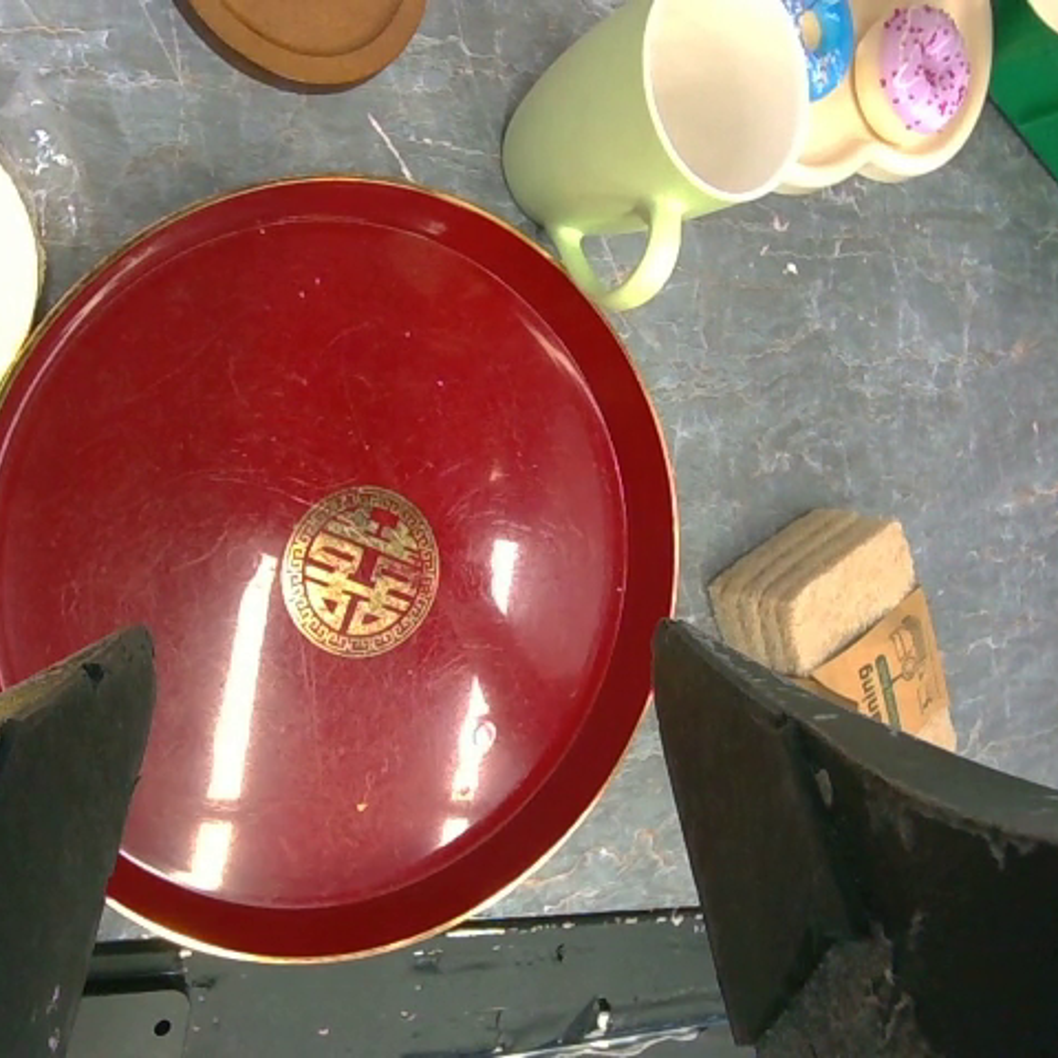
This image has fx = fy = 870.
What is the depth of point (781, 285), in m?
0.47
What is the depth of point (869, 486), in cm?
51.3
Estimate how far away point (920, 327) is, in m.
0.53
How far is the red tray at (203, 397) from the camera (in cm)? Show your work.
Real size ≈ 29.8 cm
Edge pixels: (111, 257), (535, 864)
Size in pixels = √((535 − 111)² + (864 − 257)²) = 740 px
Distance = focal length × real size / size in pixels = 870 × 29.8 / 740 = 35.0 cm
